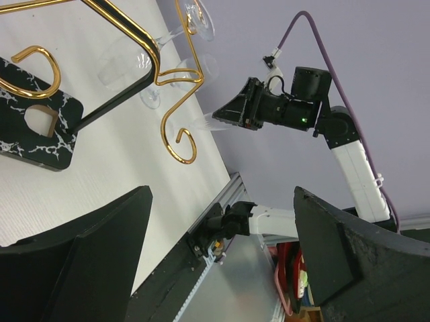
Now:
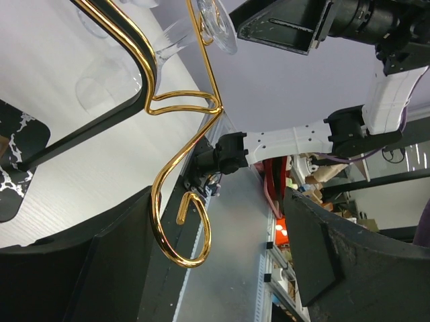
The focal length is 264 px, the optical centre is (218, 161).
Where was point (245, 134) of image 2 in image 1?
[256, 205]
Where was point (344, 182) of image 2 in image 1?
hidden
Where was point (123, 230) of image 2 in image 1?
on the gripper
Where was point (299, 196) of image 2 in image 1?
on the gripper
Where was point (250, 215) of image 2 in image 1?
[253, 298]
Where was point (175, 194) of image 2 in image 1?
[178, 247]
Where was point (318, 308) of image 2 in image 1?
on the gripper
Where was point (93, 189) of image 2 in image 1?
hidden
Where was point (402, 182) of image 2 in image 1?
out of view
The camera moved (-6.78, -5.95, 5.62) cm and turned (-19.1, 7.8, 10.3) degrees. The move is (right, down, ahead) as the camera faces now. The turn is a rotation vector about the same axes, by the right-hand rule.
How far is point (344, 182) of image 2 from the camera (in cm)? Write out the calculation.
In image 1: hidden, so can't triangulate
Estimated depth ≈ 480.4 cm
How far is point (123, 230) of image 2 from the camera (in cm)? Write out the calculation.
In image 1: it moves with the camera, so can't triangulate
Estimated depth ≈ 9.6 cm
